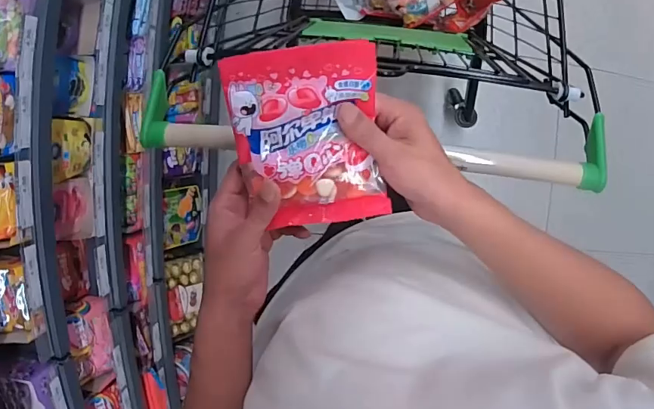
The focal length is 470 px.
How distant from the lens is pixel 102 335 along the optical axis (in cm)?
85.2

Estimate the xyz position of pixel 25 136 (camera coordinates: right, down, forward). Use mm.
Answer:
(-455, -108, 587)

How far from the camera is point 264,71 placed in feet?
1.12

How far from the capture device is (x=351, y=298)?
0.36m

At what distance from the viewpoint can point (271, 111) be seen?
34.7 centimetres

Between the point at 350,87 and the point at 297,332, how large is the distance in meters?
0.19

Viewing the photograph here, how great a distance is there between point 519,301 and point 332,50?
0.25 metres

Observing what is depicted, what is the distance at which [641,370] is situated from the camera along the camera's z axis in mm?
245

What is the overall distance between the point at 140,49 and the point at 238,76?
73.5cm

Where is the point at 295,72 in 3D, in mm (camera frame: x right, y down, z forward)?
(-25, -99, 340)

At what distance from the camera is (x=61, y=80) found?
725mm

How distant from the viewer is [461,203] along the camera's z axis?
353 millimetres

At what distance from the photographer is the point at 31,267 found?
613 mm

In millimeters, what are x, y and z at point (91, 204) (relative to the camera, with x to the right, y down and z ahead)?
(-458, -7, 823)

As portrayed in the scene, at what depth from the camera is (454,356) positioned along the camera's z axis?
27.8 cm
